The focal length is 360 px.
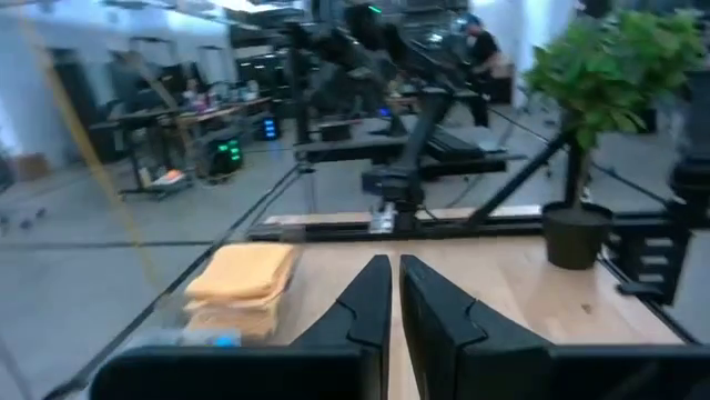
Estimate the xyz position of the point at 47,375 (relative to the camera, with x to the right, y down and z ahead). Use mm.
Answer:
(-1509, 831, 1727)

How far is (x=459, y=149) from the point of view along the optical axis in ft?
3.895

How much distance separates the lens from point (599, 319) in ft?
1.718

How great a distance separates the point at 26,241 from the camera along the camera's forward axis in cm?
340.1

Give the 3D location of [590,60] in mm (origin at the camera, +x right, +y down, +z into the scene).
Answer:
(327, -200, 498)

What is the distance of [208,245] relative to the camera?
3.009 m

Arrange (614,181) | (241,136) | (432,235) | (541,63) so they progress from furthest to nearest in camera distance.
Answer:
(241,136)
(614,181)
(432,235)
(541,63)

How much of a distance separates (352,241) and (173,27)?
5489mm

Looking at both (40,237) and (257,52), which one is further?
(257,52)

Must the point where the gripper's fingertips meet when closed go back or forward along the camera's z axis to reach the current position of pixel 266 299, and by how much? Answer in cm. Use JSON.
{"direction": "forward", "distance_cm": 39.8}

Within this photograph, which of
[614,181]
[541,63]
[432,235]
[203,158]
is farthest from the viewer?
[203,158]

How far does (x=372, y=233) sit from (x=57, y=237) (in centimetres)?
391.8

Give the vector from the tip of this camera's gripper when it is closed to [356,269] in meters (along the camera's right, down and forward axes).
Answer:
(-0.013, 0.113, 0.612)

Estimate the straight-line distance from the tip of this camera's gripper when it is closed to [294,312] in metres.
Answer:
0.536

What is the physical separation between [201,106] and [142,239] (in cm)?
232.7

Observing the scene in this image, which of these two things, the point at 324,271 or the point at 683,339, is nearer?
the point at 683,339

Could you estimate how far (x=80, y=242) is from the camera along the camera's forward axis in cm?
326.5

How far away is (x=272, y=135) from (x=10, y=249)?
11.513ft

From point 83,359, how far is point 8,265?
75.02 inches

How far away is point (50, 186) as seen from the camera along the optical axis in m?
4.883

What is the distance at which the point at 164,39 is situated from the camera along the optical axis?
493.9cm

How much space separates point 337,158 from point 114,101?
13.451 feet

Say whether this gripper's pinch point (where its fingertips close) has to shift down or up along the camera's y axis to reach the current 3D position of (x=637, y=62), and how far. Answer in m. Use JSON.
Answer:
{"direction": "up", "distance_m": 0.209}

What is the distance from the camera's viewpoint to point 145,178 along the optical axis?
4.431 meters

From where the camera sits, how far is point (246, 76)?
213.26 inches

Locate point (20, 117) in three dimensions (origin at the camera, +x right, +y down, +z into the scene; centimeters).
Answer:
(-428.0, -109.4, 451.1)
